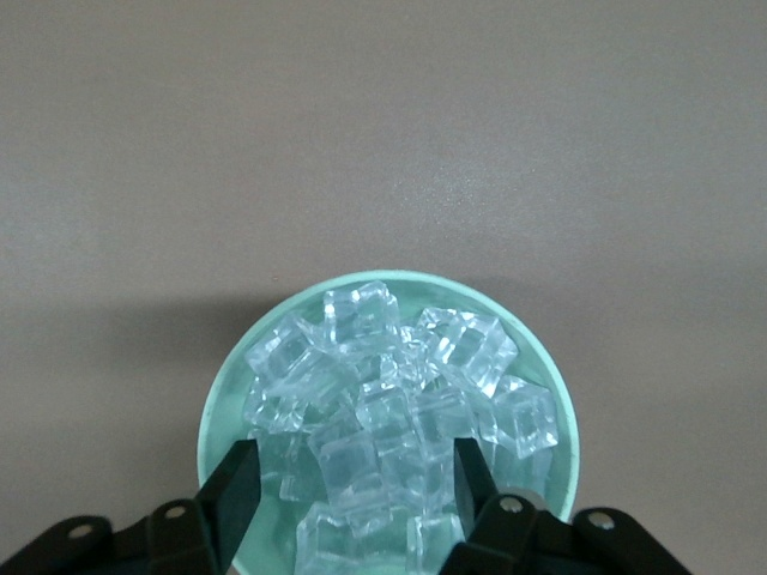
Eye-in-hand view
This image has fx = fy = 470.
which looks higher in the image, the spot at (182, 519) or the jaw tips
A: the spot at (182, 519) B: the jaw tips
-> B
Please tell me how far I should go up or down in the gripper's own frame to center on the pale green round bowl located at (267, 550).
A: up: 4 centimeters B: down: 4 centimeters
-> B
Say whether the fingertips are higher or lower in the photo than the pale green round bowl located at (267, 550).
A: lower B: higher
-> B
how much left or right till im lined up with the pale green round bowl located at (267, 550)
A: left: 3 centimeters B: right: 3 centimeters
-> A
